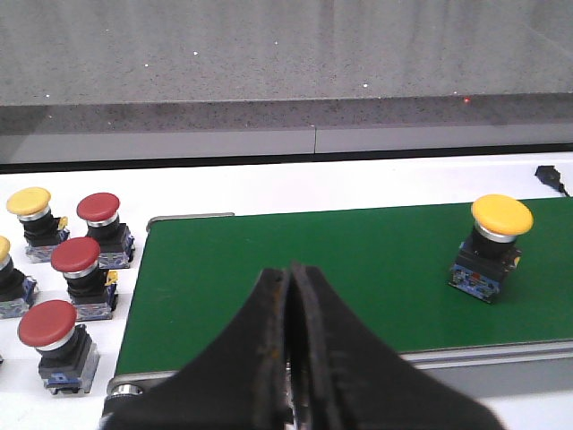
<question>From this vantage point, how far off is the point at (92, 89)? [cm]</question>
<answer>55.2 centimeters</answer>
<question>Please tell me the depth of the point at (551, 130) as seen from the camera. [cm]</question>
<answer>59.8 centimeters</answer>
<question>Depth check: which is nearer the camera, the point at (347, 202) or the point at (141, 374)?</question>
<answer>The point at (141, 374)</answer>
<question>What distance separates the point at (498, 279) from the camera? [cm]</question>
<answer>31.7 centimeters</answer>
